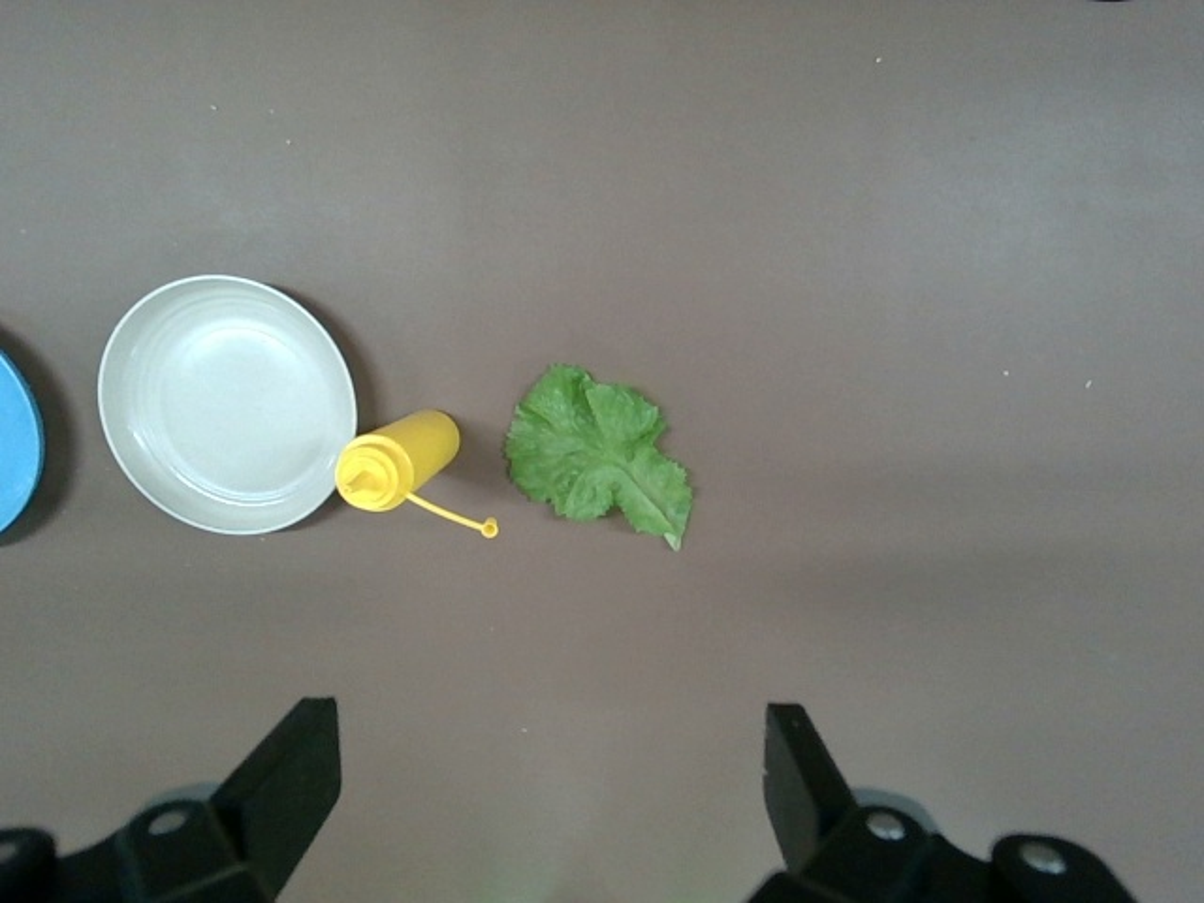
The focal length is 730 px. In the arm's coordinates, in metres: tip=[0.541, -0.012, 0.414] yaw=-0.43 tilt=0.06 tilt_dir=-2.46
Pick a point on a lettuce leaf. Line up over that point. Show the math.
Lettuce leaf: pixel (584, 452)
Where the gripper would land: (601, 444)
Gap right in the image ≈ -0.013 m
Gap up in the image ≈ -0.006 m
Image right, in the arm's axes = (cos(yaw), sin(yaw)) = (cos(-0.43), sin(-0.43)) = (0.909, -0.417)
Image up, in the arm's axes = (-sin(yaw), cos(yaw)) = (0.417, 0.909)
Move = gap right × image right + gap up × image up = -0.013 × (0.909, -0.417) + (-0.006) × (0.417, 0.909) = (-0.014, 0.000) m
Target = tip + move = (0.541, -0.012) + (-0.014, 0.000) = (0.527, -0.012) m
Distance to move = √((-0.014)² + 0.000²) = 0.014 m
Lined up before the move (within 0.02 m)? 0.014 < 0.02, so yes
